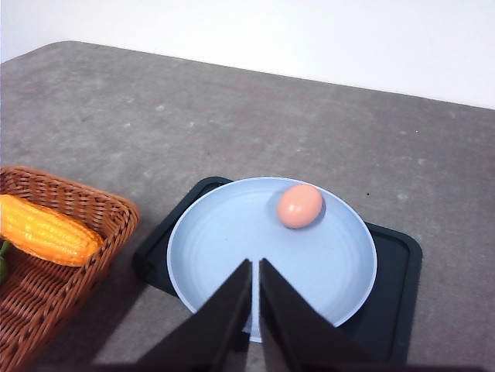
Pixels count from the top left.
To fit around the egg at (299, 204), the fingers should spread 2 in.
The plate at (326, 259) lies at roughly 14 in from the camera.
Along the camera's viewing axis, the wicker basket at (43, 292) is 13 in out.
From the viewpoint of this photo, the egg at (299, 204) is 14 in away.
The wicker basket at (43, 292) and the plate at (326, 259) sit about 11 in from each other.
